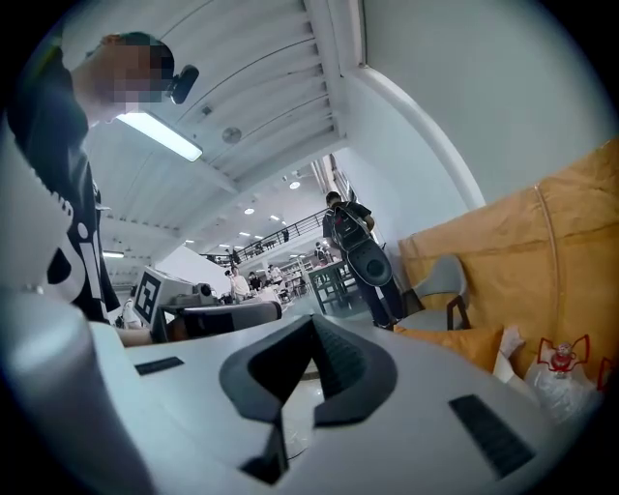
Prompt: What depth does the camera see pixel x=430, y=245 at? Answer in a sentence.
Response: Pixel x=430, y=245 has a depth from the camera of 104.0 cm.

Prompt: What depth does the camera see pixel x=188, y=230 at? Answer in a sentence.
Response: Pixel x=188, y=230 has a depth from the camera of 251.5 cm.

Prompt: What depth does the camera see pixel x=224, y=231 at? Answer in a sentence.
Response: Pixel x=224, y=231 has a depth from the camera of 420.7 cm.

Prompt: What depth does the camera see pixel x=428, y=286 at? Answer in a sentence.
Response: Pixel x=428, y=286 has a depth from the camera of 94.3 cm.

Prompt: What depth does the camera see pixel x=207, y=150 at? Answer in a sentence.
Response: Pixel x=207, y=150 has a depth from the camera of 144.2 cm.

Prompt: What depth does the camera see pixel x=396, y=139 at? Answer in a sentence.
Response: Pixel x=396, y=139 has a depth from the camera of 94.9 cm.

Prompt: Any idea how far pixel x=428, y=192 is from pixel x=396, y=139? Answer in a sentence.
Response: Taking depth into account, pixel x=428, y=192 and pixel x=396, y=139 are 51.8 cm apart.

